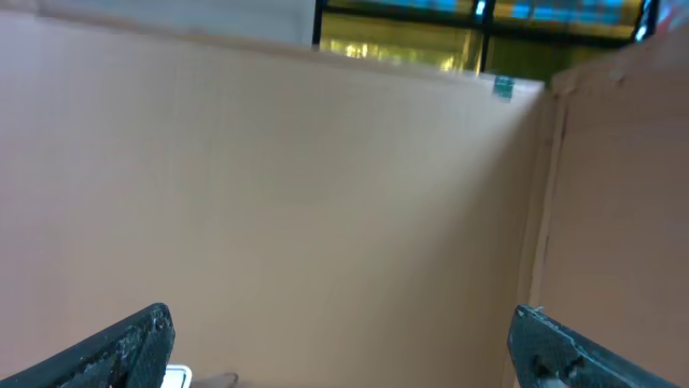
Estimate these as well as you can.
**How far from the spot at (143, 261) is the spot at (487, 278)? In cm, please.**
77.9

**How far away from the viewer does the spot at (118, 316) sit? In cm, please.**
74.4

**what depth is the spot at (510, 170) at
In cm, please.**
82.1

